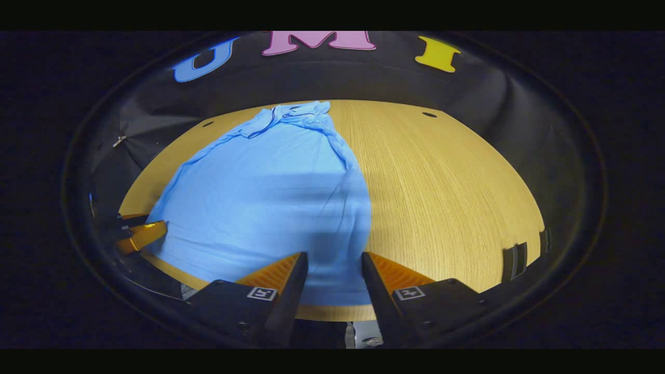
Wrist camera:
**Tell me the distance from the viewpoint to the point at x=233, y=284. Answer in centimeters. Roughly is fine. Reply in plain English.**
Looks like 7 centimeters.

**depth from camera for the point at x=209, y=139
Answer in centimeters. Roughly is fine. Reply in plain English.**
35 centimeters.

**Does the camera see the point at x=315, y=164 at a greater distance than the point at x=424, y=296?**
Yes

**How long would a straight line from the point at x=424, y=296 to the point at x=419, y=118 be, in centimeters? Roughly is fine. Reply in plain English.**
Best guess: 53 centimeters.

**Along the viewing direction, how far away is the point at x=362, y=102, in centimeters? Roughly is fine. Reply in plain English.**
The camera is 45 centimeters from the point at x=362, y=102.

**the depth at the point at x=419, y=118, in centimeters? Roughly is fine. Reply in plain English.**
Estimated at 38 centimeters.

**Determine whether the point at x=304, y=145 is positioned at a distance of less than 10 centimeters from the camera.**
No

